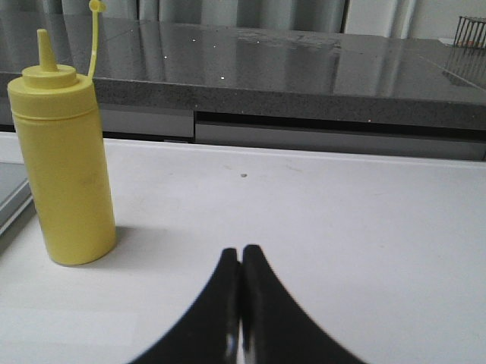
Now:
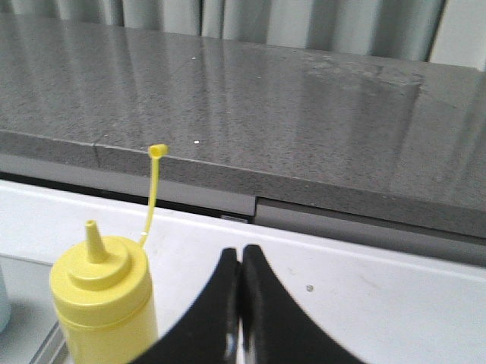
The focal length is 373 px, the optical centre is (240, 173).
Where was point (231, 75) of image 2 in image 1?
[167, 39]
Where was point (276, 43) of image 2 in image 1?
[209, 24]
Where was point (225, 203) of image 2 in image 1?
[167, 126]
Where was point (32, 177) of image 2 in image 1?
out of view
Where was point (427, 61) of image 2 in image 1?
[340, 33]
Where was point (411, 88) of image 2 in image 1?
[328, 45]
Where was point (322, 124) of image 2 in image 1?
[249, 63]
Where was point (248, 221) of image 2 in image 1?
[189, 142]
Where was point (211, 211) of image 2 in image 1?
[154, 137]
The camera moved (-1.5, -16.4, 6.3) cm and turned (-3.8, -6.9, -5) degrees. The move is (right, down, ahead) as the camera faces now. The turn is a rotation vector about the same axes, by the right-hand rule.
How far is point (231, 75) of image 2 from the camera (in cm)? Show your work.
Match in image 1: (167, 39)
Lens distortion: small
Corrected for the turn = (167, 39) rotated by (3.8, 6.9, 5) degrees = (225, 9)
Disparity in y = 9 − 75 = -66 px
Pixels from centre = 9 − 173 = -164 px
Depth = (focal length × move down − pixels from centre × move ahead) / disparity = (373 × (-16.4) − (-164) × 6.3) / (-66) = (-6117.2 − (-1033.2)) / (-66) = -5084 / (-66) = 77.0 cm
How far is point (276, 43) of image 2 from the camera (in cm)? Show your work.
Match in image 1: (209, 24)
Lens distortion: small
Corrected for the turn = (209, 24) rotated by (3.8, 6.9, 5) degrees = (268, -6)
Disparity in y = -6 − 43 = -49 px
Pixels from centre = -6 − 173 = -179 px
Depth = (focal length × move down − pixels from centre × move ahead) / disparity = (373 × (-16.4) − (-179) × 6.3) / (-49) = (-6117.2 − (-1127.7)) / (-49) = -4989.5 / (-49) = 101.8 cm
